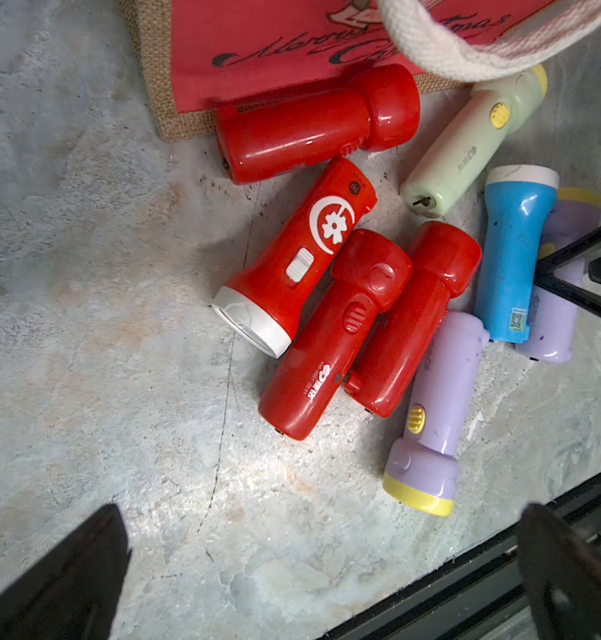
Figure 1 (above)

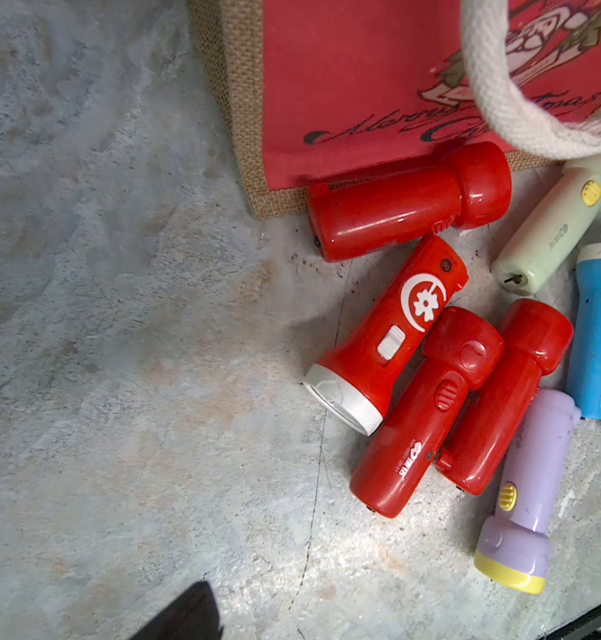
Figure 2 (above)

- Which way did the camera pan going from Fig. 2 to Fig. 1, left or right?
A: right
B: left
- A
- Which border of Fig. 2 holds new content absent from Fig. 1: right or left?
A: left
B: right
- A
